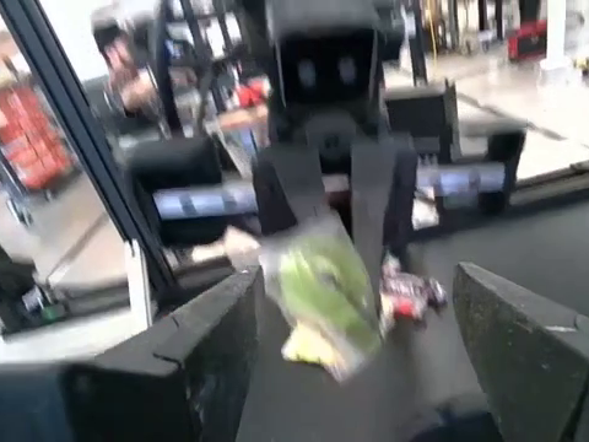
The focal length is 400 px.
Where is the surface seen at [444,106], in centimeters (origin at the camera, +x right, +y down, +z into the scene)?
(92.3, -70.4, 238.1)

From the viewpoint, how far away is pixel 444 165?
19.1 centimetres

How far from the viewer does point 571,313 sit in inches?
2.82

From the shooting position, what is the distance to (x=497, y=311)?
0.265 ft

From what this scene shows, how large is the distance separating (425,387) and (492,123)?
0.914ft

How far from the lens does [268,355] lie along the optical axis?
0.467 meters

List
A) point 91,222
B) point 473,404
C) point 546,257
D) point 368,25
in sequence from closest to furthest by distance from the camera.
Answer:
point 368,25, point 473,404, point 546,257, point 91,222

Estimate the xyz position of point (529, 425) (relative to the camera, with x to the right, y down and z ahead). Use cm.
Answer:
(4.4, 3.9, 7.2)

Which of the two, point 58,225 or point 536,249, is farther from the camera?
point 58,225

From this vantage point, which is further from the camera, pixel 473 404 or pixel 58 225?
pixel 58 225

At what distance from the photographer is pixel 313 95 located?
0.185 m

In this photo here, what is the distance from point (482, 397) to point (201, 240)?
17.9 centimetres

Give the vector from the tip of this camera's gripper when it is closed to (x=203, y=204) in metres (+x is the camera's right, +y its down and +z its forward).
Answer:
(-0.060, -0.026, 0.084)

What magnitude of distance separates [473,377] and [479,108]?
3.747 meters

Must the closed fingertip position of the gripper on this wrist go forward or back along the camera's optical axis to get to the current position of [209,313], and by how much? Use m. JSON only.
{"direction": "back", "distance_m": 0.032}

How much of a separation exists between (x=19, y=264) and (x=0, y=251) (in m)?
0.035

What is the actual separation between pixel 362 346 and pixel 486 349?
1.97 inches

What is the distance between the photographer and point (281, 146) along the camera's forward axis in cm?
17.9

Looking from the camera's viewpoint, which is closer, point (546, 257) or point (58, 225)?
point (546, 257)

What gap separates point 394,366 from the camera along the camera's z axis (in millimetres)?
403

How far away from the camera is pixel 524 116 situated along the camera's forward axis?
314.8cm

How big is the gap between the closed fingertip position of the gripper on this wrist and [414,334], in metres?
0.360

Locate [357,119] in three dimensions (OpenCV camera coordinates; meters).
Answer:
(0.030, -0.048, 0.188)

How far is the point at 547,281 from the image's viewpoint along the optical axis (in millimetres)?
445

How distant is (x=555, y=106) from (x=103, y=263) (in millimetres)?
3722

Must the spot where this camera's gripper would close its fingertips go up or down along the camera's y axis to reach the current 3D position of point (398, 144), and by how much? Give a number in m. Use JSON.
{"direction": "up", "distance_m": 0.051}

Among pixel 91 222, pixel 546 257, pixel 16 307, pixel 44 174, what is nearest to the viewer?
pixel 546 257
